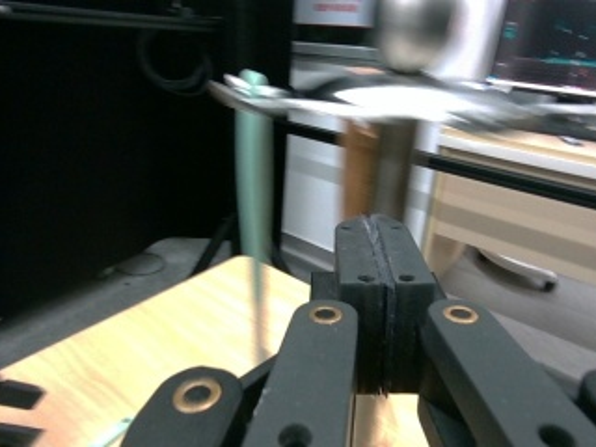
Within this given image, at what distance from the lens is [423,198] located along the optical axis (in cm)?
153.0

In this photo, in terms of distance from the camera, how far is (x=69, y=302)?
1.572 m

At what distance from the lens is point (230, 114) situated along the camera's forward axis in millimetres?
1595

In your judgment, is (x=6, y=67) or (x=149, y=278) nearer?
(x=6, y=67)

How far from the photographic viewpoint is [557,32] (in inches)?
55.07

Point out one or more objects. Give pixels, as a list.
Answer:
- spatula (257, 168)

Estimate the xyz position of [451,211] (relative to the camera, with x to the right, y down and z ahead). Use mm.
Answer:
(588, -46, 1502)

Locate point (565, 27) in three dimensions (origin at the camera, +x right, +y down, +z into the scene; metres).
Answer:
(0.970, -0.715, 1.379)

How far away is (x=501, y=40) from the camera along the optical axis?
1533 mm

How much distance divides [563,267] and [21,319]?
6.105ft

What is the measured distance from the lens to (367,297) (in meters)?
0.078

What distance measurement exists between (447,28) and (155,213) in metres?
1.723

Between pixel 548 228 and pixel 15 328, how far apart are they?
1818 mm

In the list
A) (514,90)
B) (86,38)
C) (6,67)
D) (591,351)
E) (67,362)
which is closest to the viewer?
(67,362)

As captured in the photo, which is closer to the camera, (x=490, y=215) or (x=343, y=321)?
(x=343, y=321)

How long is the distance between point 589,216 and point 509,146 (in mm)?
333

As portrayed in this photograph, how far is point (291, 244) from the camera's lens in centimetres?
205.0

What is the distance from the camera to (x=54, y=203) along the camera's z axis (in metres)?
1.404
